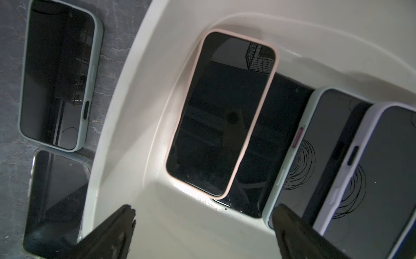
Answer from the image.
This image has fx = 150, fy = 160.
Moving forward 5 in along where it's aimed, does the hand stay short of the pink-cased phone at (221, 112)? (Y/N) N
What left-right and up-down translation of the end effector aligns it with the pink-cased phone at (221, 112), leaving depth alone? right by 0.6 in, then up by 1.5 in
